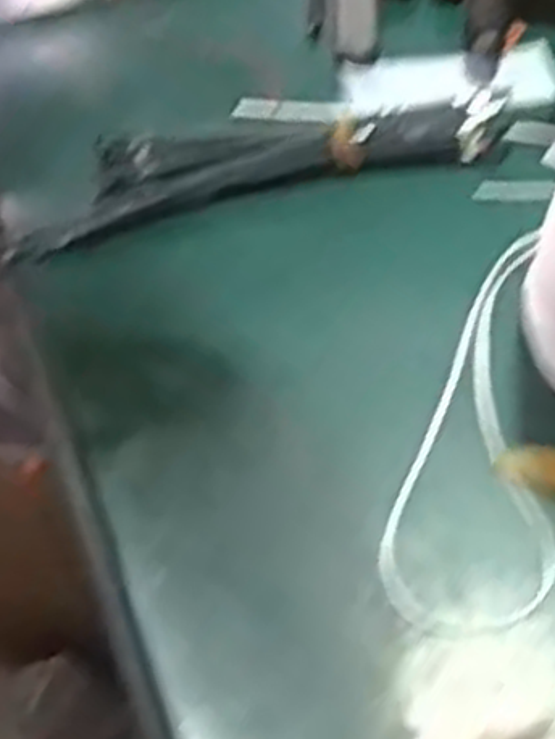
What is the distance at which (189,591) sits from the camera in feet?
1.60

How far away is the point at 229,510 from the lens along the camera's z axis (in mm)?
509

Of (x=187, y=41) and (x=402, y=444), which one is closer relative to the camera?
(x=402, y=444)

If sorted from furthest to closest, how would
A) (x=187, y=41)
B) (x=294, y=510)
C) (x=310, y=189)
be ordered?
1. (x=187, y=41)
2. (x=310, y=189)
3. (x=294, y=510)

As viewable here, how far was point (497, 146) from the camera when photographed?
0.62 m

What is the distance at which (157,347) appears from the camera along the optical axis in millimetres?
557

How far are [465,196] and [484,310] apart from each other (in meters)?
0.08

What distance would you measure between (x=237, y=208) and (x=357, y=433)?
14.0 centimetres

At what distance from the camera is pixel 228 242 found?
58.8 cm

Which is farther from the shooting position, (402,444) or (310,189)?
(310,189)

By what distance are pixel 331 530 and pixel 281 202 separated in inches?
7.14

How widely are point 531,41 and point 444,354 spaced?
0.762ft

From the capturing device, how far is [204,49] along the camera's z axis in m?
0.67

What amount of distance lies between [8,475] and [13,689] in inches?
9.14

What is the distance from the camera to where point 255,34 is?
2.264ft

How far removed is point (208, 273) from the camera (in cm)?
57.8

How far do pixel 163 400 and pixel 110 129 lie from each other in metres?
0.17

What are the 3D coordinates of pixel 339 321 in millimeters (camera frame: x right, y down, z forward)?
(30, -23, 565)

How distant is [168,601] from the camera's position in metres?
0.48

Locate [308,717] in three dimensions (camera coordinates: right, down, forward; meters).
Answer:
(0.013, 0.129, 0.463)

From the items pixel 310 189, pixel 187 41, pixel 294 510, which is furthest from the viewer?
pixel 187 41

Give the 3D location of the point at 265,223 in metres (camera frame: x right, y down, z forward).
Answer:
(-0.006, -0.074, 0.594)
